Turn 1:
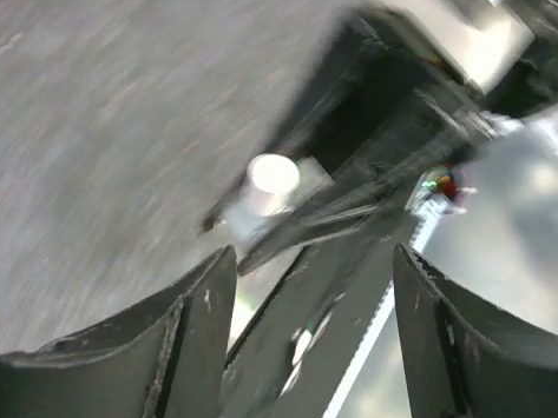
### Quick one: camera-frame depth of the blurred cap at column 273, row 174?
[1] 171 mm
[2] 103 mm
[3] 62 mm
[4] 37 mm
[1]

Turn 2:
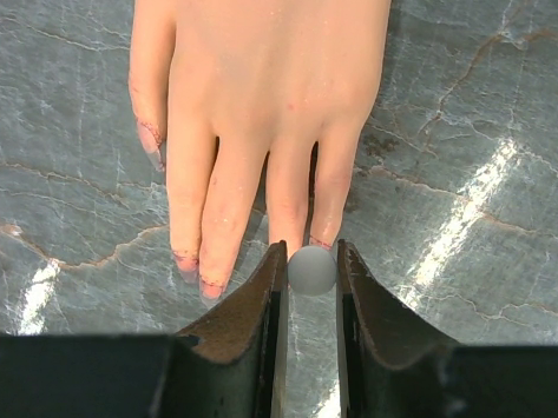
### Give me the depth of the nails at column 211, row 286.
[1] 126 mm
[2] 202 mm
[2]

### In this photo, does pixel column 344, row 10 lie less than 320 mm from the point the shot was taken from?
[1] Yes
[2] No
[1]

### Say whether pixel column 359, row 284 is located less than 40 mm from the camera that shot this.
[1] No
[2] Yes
[1]

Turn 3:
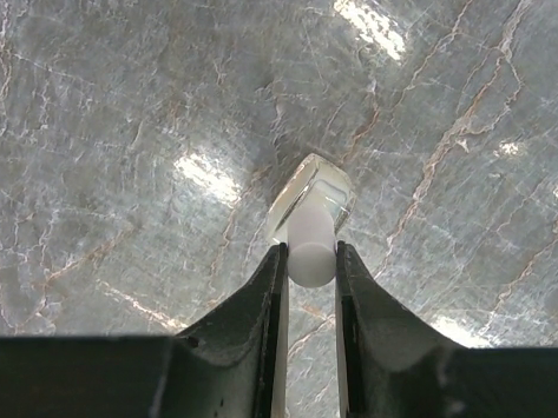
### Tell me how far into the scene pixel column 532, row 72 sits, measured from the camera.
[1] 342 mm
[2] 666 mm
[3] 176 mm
[3]

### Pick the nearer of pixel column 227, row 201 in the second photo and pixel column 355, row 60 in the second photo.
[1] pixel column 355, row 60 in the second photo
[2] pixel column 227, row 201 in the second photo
[1]

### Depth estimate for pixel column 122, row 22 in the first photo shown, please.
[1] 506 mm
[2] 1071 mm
[1]

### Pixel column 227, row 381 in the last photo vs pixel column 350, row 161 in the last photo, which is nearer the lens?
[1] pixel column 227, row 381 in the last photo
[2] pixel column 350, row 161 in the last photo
[1]

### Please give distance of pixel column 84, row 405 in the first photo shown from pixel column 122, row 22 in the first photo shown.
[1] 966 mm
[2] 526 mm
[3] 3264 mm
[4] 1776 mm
[2]

